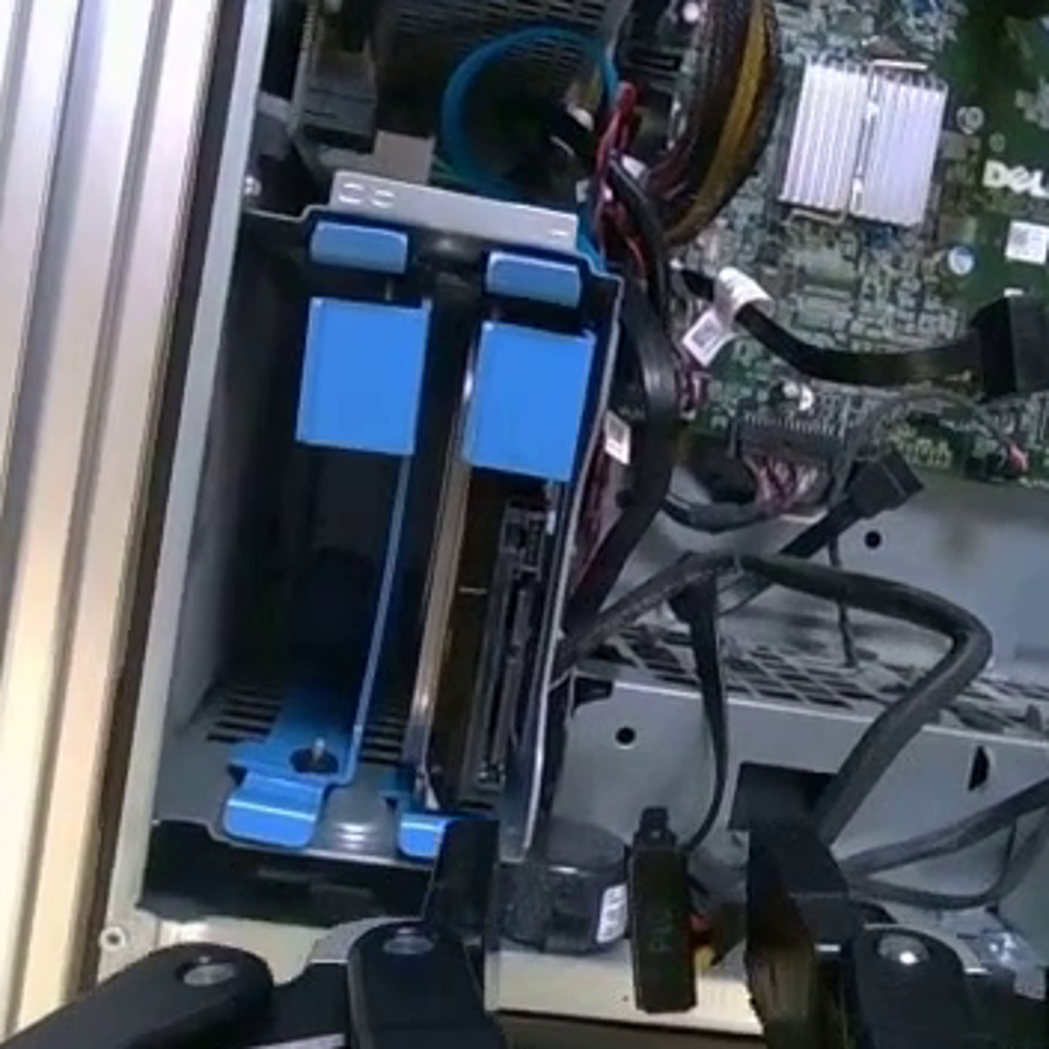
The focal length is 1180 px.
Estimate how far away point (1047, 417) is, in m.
0.363
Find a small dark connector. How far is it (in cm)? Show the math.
Location: (1020, 346)
Opposite edges: (1012, 295), (1024, 392)
Span in pixels = √((1024 - 1012)² + (392 - 295)²) = 98 px
True span ≈ 2.9 cm
Distance = focal length × true span / span in pixels = 1180 × 2.9 / 98 = 34.9 cm
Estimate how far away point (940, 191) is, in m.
0.352
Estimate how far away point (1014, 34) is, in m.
0.349
